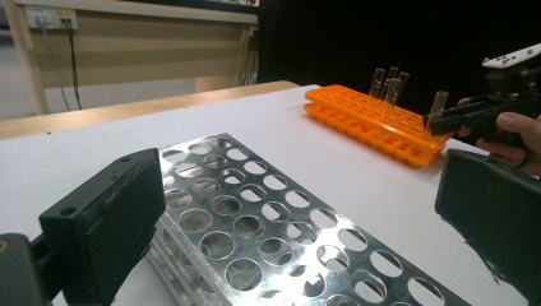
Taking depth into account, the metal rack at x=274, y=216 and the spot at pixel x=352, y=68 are 119.9 cm apart.
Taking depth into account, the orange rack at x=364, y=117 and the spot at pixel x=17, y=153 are 46.4 cm apart.
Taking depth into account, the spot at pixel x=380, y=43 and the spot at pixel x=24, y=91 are 230.3 cm apart.
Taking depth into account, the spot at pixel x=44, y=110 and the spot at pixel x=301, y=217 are 161.2 cm apart.
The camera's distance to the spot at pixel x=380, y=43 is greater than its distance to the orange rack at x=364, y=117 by 66.0 cm.
